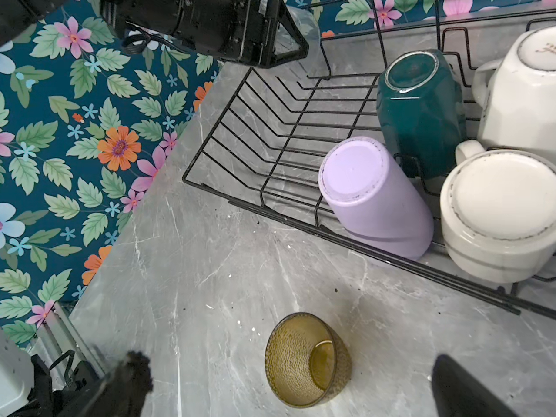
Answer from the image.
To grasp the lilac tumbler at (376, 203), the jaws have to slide right.
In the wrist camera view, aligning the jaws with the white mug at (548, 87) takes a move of 19 centimeters right and 6 centimeters up.
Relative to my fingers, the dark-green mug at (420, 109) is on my right.
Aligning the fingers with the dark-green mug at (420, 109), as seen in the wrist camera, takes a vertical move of 4 centimeters up.
